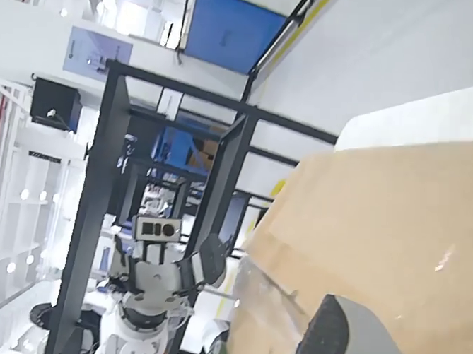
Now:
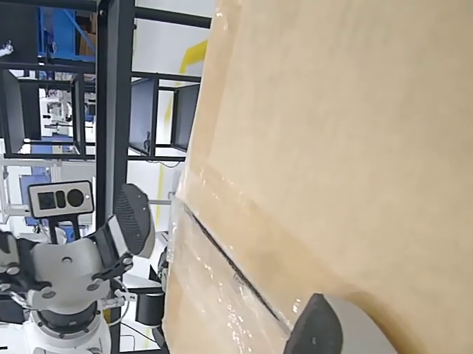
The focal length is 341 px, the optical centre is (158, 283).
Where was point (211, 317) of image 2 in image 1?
[264, 303]
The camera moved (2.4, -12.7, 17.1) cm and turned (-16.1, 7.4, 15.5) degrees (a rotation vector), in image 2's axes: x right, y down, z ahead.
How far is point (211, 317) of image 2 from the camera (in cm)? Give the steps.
Same point in image 1: (264, 303)
Lens distortion: small
With the camera's turn undone = (264, 303) rotated by (16.1, -7.4, -15.5) degrees = (209, 184)
Parallax in y = 184 - 317 = -133 px
Pixels from centre = 184 - 283 = -99 px
Depth = (focal length * move down - pixels from centre * move ahead) / parallax = (341 * (-12.7) - (-99) * 17.1) / (-133) = (-4330.7 - (-1692.9)) / (-133) = -2637.8 / (-133) = 19.8 cm
